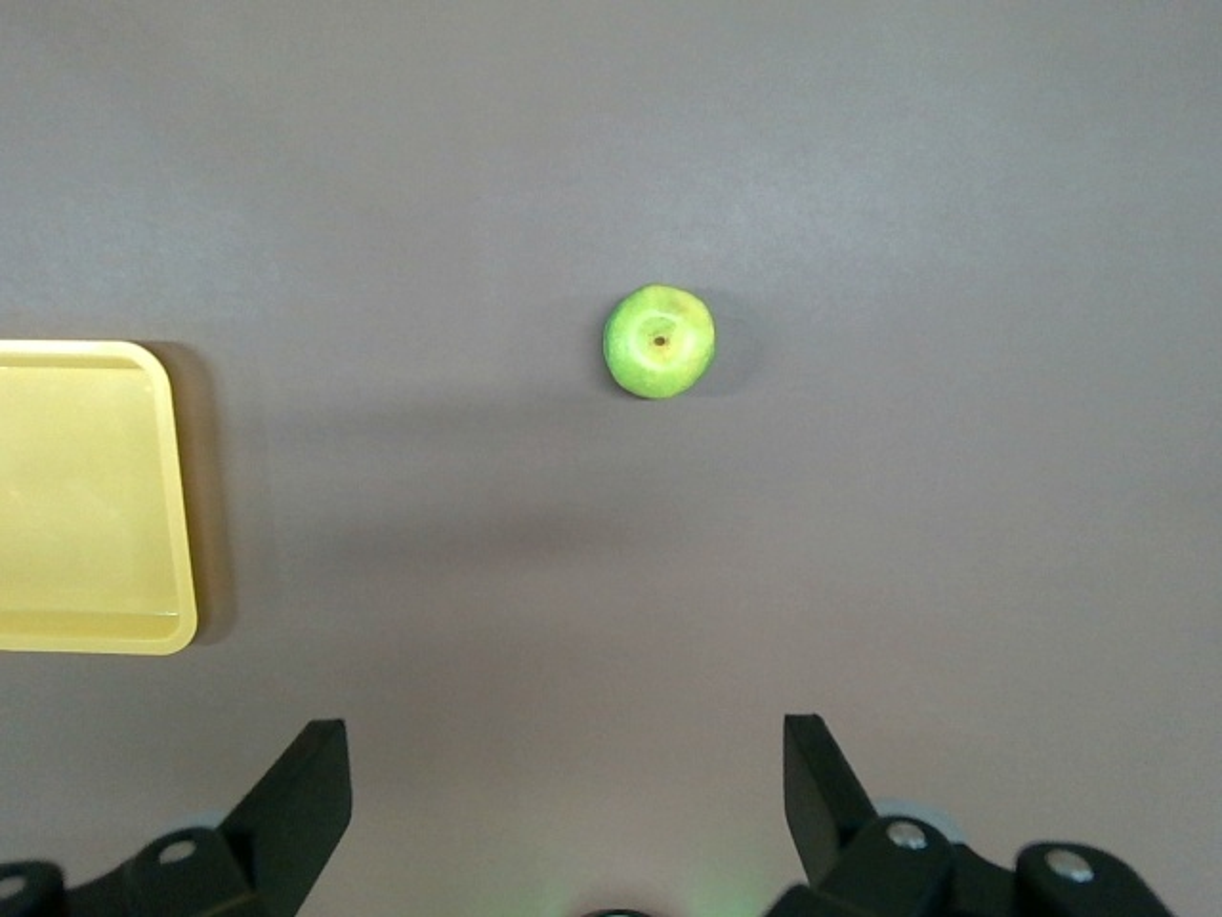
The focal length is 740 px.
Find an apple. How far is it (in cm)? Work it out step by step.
Location: (659, 339)
Endpoints: (659, 285), (659, 398)
Size in pixels = 398 - 285 = 113 px
Real size ~ 7.8 cm
Distance from the camera = focal length * real size / size in pixels = 740 * 7.8 / 113 = 51.1 cm
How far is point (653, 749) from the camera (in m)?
0.648
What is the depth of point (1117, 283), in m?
0.542
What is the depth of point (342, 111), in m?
0.546
